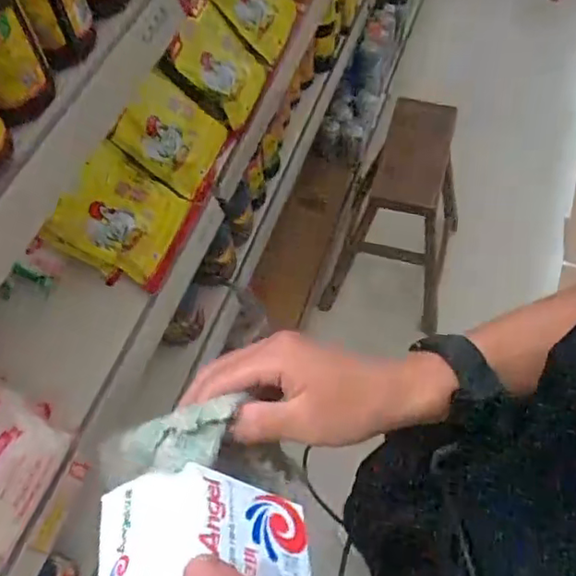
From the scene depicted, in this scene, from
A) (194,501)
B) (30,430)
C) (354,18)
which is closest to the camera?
(194,501)

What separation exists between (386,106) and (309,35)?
60.7cm

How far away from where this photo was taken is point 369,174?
1.739 m

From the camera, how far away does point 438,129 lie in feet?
4.624

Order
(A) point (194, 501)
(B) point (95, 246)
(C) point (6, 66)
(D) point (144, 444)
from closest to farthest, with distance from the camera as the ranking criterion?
(A) point (194, 501), (D) point (144, 444), (C) point (6, 66), (B) point (95, 246)

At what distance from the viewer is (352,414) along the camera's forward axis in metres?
0.350

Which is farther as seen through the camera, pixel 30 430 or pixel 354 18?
pixel 354 18

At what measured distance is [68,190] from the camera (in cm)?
72.8

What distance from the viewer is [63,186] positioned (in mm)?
724

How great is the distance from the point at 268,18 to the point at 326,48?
17.36 inches

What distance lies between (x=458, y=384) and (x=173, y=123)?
60.6cm

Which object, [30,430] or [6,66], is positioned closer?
[6,66]

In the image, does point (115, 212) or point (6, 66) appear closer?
point (6, 66)

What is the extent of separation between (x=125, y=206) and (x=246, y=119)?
0.823 ft

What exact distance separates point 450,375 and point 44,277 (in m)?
0.569

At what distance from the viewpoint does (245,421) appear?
340 millimetres

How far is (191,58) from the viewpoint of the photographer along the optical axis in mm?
843

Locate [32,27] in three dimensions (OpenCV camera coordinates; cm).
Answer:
(-18.4, -18.8, 42.3)

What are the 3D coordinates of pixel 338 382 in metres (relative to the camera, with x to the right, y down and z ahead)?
(0.029, 0.054, 0.355)

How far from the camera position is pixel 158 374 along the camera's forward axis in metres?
1.156

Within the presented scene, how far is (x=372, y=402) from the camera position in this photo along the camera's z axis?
0.354 metres

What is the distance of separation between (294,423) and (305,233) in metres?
1.354

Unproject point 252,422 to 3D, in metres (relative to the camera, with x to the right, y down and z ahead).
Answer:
(-0.019, 0.074, 0.341)
